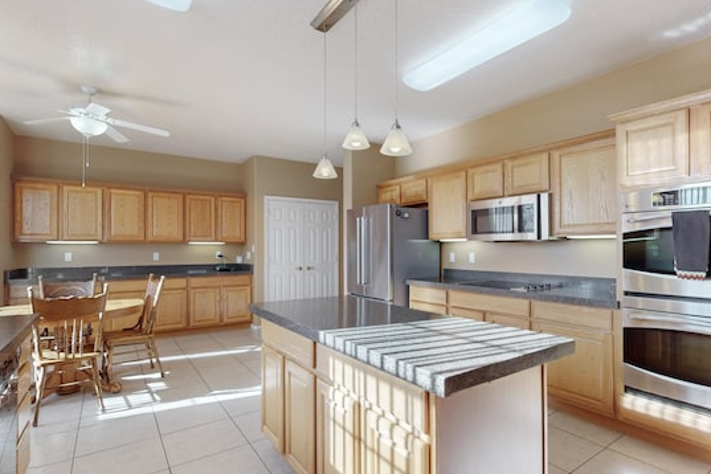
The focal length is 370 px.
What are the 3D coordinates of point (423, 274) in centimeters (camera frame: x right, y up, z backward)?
(80, -45, -428)

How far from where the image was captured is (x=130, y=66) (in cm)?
307

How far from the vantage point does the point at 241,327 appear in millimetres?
5899

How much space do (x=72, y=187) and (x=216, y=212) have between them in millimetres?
1771

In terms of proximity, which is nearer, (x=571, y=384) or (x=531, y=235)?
(x=571, y=384)

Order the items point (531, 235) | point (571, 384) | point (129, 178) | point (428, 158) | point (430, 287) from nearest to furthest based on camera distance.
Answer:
point (571, 384)
point (531, 235)
point (430, 287)
point (428, 158)
point (129, 178)

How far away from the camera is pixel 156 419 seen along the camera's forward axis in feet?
9.20

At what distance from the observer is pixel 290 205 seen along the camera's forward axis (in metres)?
6.15

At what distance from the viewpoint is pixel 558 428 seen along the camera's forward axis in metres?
2.49

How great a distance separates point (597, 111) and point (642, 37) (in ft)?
2.10

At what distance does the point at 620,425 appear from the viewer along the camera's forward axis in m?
2.40

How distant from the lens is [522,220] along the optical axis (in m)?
3.22

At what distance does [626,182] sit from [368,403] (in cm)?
228

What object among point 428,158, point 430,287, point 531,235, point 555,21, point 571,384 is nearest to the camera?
point 555,21

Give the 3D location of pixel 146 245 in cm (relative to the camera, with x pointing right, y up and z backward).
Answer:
(-314, -14, -577)

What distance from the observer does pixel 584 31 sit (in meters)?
2.39

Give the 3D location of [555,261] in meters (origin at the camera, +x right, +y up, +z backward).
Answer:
(1.83, -0.23, -3.26)

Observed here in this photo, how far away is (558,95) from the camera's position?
3.30 m

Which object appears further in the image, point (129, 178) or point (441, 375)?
point (129, 178)

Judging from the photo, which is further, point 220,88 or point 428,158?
point 428,158

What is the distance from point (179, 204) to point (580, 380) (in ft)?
18.0

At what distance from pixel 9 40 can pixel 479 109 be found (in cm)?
384

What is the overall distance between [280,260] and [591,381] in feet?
15.0
